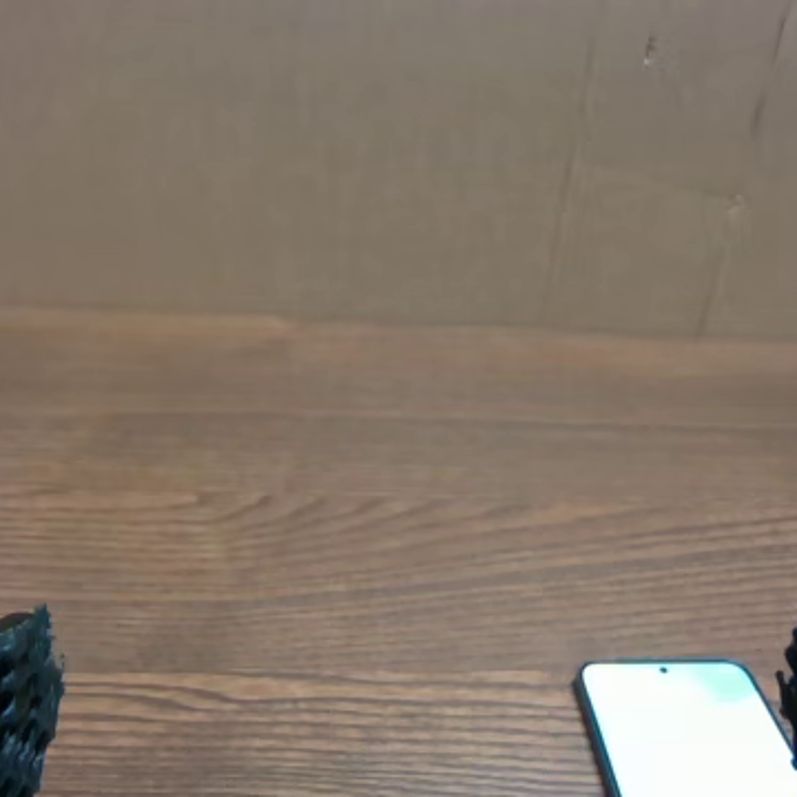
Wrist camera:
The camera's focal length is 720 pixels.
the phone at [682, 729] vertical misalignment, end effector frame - down: 16 centimetres
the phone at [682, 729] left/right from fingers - right: 11 centimetres
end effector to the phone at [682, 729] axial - 12 centimetres
